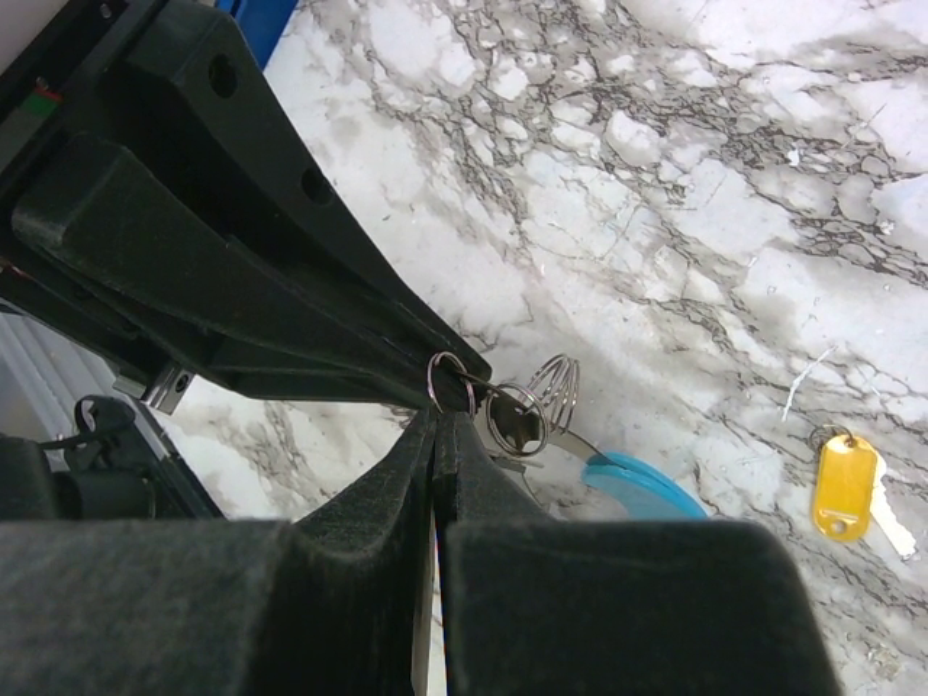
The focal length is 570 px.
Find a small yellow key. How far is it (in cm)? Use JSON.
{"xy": [848, 457], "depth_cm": 25.7}
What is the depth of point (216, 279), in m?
0.121
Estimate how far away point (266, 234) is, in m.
0.137
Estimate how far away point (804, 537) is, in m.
0.266
